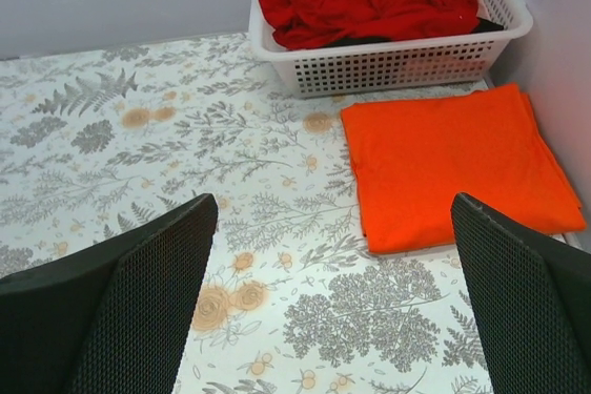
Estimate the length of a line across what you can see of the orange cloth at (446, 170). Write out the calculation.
True size: about 22.5 cm
Edge pixels: (358, 181), (552, 157)
Size in the image = sqrt((552 - 358)^2 + (181 - 157)^2) = 195 px
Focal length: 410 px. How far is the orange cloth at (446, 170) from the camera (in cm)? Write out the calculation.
Distance = focal length * true size / size in the image = 410 * 22.5 / 195 = 47.3 cm
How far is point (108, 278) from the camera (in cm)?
8.0
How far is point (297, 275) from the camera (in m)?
0.422
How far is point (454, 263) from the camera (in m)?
0.419
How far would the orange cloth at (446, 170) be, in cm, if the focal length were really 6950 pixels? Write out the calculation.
Distance = focal length * true size / size in the image = 6950 * 22.5 / 195 = 801.9 cm
